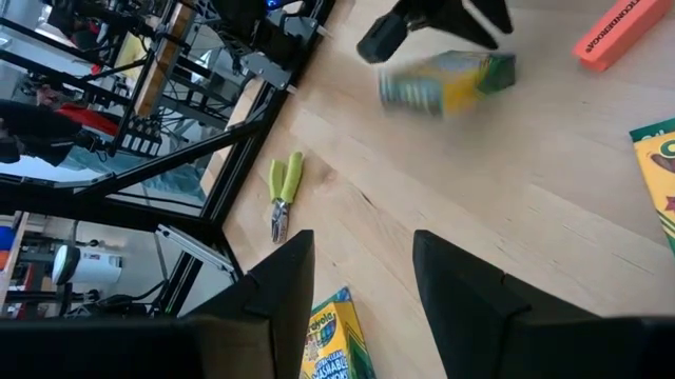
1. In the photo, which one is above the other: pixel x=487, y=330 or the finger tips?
The finger tips
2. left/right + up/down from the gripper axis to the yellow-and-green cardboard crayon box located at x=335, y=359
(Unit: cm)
1.1 left / 22.7 down
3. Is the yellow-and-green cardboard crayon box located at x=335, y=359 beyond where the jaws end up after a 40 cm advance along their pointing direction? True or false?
False
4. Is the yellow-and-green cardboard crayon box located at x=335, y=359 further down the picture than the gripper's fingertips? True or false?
True
